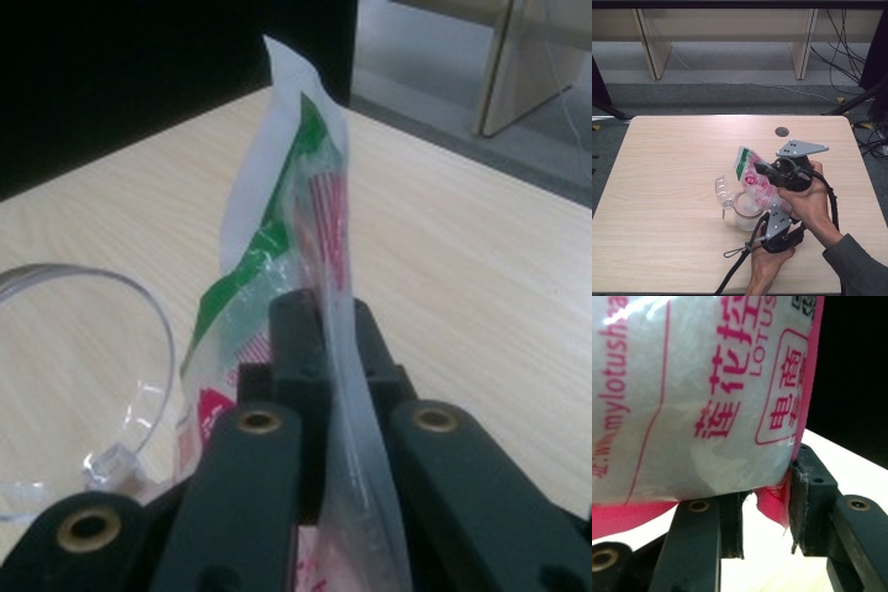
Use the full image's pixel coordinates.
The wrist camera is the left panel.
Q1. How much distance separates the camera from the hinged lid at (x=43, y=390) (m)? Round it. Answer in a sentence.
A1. The image puts the hinged lid at (x=43, y=390) at a depth of 0.33 m.

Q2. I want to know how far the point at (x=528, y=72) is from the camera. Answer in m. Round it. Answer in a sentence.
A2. By my estimate, the point at (x=528, y=72) is 1.66 m from the camera.

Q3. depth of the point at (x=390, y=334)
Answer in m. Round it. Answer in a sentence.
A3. Relative to the camera, the point at (x=390, y=334) sits at a depth of 0.36 m.

